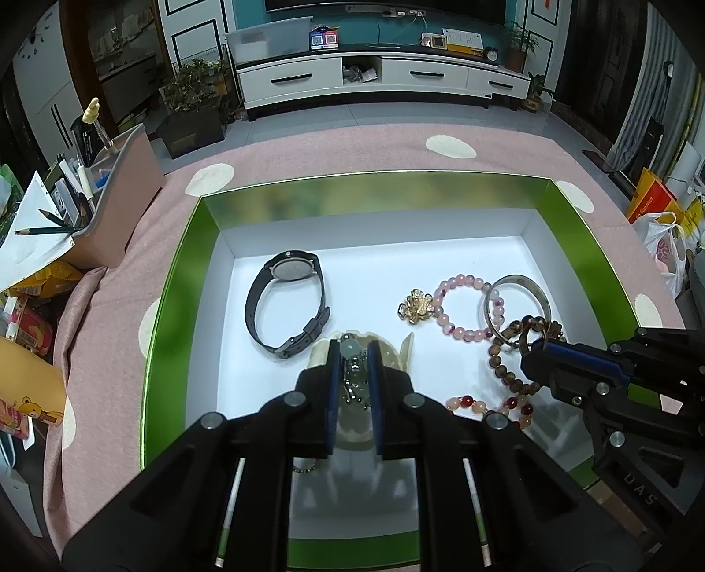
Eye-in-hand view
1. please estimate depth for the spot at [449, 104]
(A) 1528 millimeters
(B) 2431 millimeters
(A) 1528 millimeters
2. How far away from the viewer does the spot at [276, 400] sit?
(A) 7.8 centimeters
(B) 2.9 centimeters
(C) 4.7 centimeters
(A) 7.8 centimeters
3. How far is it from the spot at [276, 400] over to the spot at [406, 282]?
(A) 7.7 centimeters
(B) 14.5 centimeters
(B) 14.5 centimeters
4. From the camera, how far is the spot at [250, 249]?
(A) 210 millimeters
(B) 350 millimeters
(A) 210 millimeters
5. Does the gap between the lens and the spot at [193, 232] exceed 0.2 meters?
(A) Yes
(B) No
(B) No
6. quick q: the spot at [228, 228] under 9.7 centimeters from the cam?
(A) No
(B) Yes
(A) No
